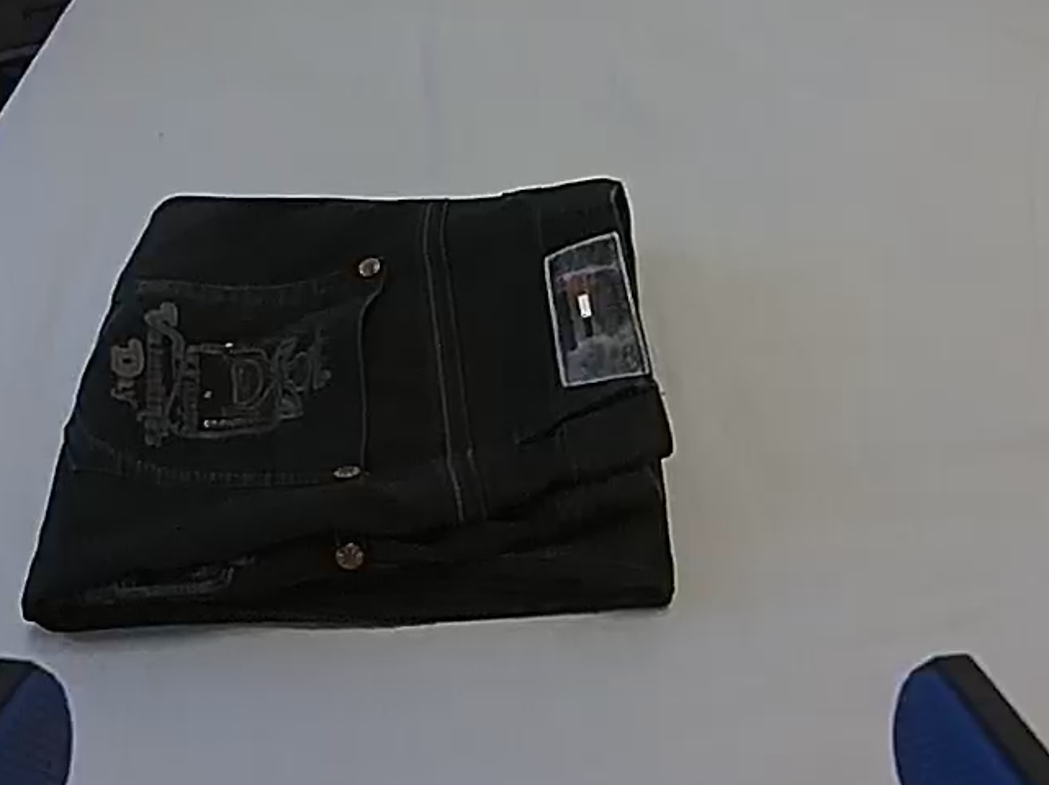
the pants width, estimated (cm) = 27.6
distance camera to the pants (cm) = 44.9
the pants located at (364,408) distance from the bed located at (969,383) (cm) = 29.5
